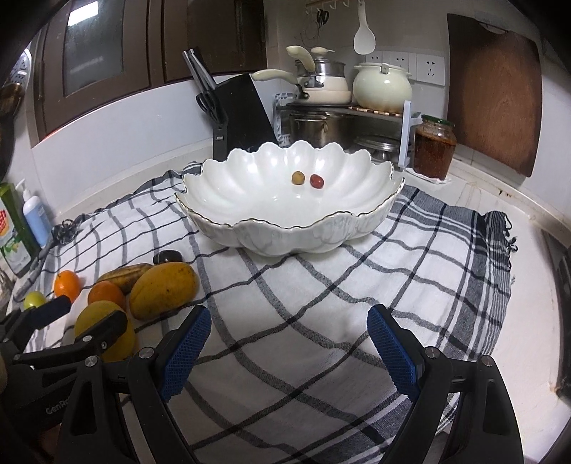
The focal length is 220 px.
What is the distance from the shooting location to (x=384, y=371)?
13.3 centimetres

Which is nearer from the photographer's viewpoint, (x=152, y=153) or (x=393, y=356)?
(x=393, y=356)

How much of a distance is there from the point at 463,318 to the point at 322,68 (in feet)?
2.04

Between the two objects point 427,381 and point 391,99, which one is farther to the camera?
point 391,99

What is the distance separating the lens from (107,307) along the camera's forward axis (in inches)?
5.06

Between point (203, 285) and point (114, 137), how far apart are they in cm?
49.0

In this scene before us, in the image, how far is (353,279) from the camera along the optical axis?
206 millimetres

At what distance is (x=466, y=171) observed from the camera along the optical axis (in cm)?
42.8

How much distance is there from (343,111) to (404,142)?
0.17 m

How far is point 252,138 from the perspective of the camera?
51.7 cm

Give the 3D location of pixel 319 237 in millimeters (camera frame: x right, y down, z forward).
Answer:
(26, -7, 182)

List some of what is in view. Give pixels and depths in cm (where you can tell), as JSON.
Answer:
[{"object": "rack", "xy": [321, 107], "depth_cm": 49.0}, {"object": "white scalloped bowl", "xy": [271, 236], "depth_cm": 17.3}, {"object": "wooden board", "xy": [496, 89]}]

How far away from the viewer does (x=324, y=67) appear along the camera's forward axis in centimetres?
44.3

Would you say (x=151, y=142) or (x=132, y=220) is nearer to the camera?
(x=132, y=220)

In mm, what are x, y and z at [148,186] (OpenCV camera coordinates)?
(-335, -142, 438)

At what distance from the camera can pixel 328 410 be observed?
11.9cm

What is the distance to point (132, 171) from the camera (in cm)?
44.0

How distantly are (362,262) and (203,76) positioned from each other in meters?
0.50
